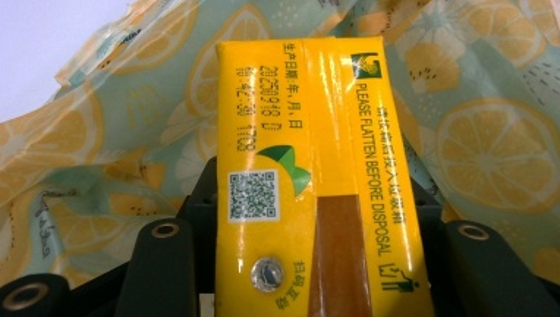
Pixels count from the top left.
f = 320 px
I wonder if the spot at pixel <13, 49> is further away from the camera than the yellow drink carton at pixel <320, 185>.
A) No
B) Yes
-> B)
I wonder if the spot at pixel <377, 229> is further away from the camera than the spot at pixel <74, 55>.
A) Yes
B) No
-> B)
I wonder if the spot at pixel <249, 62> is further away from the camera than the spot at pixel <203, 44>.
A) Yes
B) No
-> B)
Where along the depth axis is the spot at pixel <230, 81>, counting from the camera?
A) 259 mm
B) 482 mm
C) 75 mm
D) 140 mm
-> C)
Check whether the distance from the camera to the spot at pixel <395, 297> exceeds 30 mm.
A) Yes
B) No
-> A)
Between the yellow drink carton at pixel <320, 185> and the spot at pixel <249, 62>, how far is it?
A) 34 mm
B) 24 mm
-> A)
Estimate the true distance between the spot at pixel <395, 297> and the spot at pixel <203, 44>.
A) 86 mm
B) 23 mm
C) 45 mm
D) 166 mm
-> A)
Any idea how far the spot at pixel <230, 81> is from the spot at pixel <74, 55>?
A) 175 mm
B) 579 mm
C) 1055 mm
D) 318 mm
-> A)
